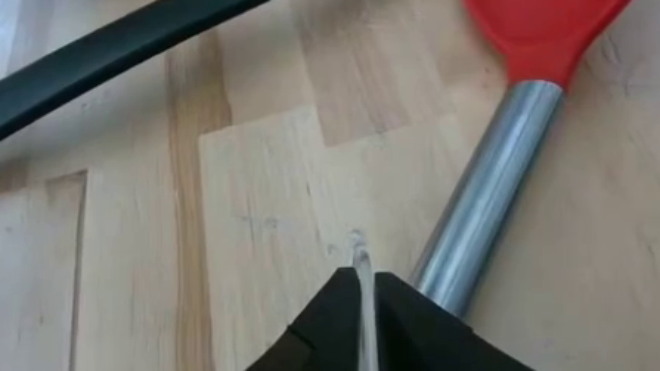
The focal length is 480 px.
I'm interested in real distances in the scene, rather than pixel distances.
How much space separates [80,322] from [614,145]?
0.171 meters

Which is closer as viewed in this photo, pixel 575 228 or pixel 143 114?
pixel 575 228

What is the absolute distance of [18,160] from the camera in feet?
0.609

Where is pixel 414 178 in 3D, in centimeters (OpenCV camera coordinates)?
(2.6, -0.2, 14.9)

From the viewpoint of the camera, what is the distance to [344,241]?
14.3 cm

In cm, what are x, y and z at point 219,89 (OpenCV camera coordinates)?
(-4.2, -3.6, 18.3)

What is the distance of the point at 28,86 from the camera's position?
17.1cm

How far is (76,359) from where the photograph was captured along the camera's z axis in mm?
141

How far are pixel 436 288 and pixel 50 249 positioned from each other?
13.1 centimetres

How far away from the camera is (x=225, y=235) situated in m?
0.152

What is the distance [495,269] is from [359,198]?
0.045m

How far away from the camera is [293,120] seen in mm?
169

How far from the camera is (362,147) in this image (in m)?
0.158

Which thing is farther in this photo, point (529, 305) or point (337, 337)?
point (529, 305)

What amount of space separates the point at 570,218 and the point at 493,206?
0.080 feet

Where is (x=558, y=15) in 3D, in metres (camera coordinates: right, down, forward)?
(0.071, -0.052, 0.150)

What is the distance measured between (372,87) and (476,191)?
0.191 ft

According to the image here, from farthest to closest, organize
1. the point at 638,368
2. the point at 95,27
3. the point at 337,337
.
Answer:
the point at 95,27 → the point at 638,368 → the point at 337,337

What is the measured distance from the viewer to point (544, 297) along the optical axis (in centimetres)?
12.5

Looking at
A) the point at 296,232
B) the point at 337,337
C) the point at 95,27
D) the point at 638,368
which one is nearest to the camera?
the point at 337,337

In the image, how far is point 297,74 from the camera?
17.9 cm

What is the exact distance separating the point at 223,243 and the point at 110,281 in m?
0.040
